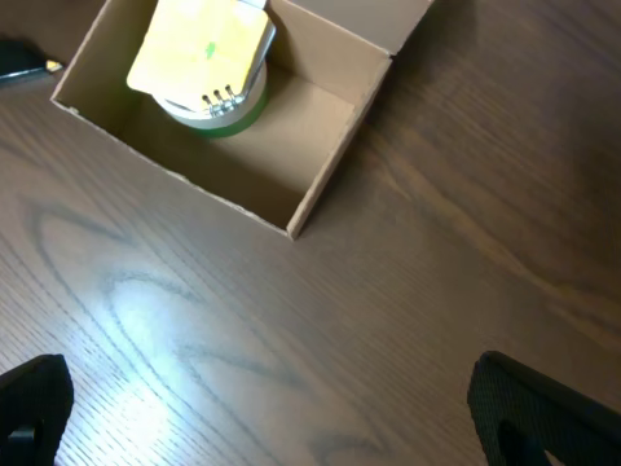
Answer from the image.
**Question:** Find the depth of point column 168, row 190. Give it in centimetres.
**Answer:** 36.7 cm from the camera.

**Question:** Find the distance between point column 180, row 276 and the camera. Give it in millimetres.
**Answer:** Roughly 363 mm from the viewpoint.

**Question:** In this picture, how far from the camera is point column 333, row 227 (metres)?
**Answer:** That's 0.368 m.

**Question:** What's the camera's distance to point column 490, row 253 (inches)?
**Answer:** Around 14.5 in.

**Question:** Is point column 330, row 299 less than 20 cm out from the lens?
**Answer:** No

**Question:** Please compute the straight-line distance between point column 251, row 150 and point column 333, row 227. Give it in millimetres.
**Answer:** Around 98 mm, point to point.

